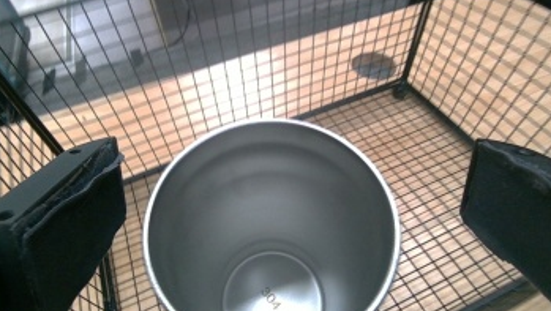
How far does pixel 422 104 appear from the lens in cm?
35.1

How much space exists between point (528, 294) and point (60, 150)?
0.341 m

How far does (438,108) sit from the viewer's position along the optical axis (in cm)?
34.1

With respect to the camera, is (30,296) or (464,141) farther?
(464,141)

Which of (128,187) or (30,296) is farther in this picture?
(128,187)

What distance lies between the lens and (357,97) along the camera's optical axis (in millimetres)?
353

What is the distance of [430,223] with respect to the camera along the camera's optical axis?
274 millimetres

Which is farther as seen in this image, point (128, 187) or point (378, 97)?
point (378, 97)

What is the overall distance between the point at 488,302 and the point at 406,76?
0.703 ft

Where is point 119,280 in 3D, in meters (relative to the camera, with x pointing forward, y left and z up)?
(0.244, 0.114, -0.090)

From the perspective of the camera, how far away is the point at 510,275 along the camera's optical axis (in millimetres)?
250

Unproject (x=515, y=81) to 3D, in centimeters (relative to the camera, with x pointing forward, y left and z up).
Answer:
(37.7, -25.7, 8.0)

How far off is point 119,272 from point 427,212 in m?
0.241

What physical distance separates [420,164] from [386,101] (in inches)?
3.25

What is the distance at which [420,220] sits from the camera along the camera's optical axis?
276 millimetres

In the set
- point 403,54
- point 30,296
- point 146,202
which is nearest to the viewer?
point 30,296

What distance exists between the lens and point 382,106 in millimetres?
353

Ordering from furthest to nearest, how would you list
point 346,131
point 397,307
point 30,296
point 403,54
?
1. point 403,54
2. point 346,131
3. point 397,307
4. point 30,296

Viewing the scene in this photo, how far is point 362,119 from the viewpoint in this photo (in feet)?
1.124

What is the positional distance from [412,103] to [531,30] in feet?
0.724

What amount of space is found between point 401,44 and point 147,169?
33.0 cm

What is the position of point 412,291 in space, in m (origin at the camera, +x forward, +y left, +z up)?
(0.244, -0.094, -0.093)

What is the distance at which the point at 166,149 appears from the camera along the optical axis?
325mm
